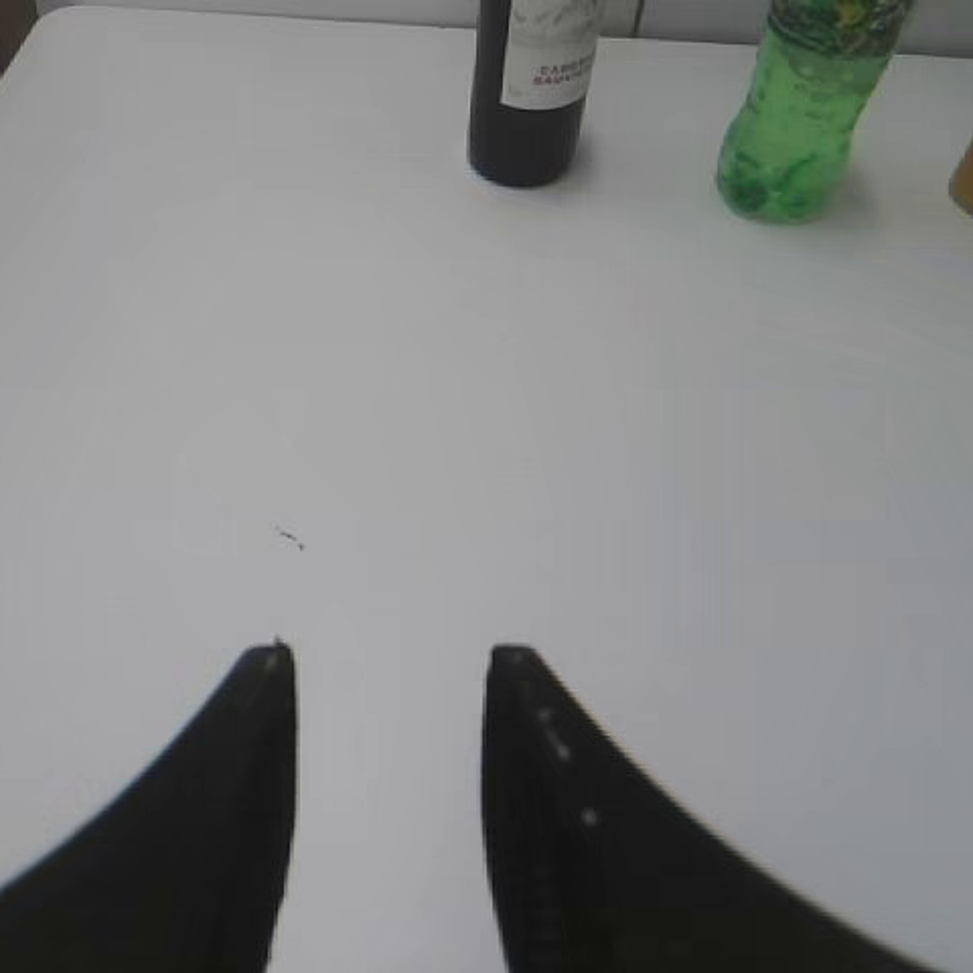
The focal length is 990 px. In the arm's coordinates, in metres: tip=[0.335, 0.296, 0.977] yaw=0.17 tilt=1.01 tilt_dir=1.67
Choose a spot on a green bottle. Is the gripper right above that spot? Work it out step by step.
Green bottle: pixel (824, 51)
Spot straight below the gripper: below the picture
Error right in the picture ~ 0.202 m
Error up in the picture ~ 0.358 m
Picture right, in the arm's axes = (cos(yaw), sin(yaw)) = (cos(0.17), sin(0.17)) = (0.986, 0.169)
Picture up, in the arm's axes = (-sin(yaw), cos(yaw)) = (-0.169, 0.986)
Move = error right * picture right + error up * picture up = 0.202 * (0.986, 0.169) + 0.358 * (-0.169, 0.986) = (0.139, 0.387) m
New position = tip + move = (0.335, 0.296) + (0.139, 0.387) = (0.474, 0.683) m
Length of the move = sqrt(0.139**2 + 0.387**2) = 0.411 m
Lined up (within 0.02 m)? 0.411 >= 0.02, so no
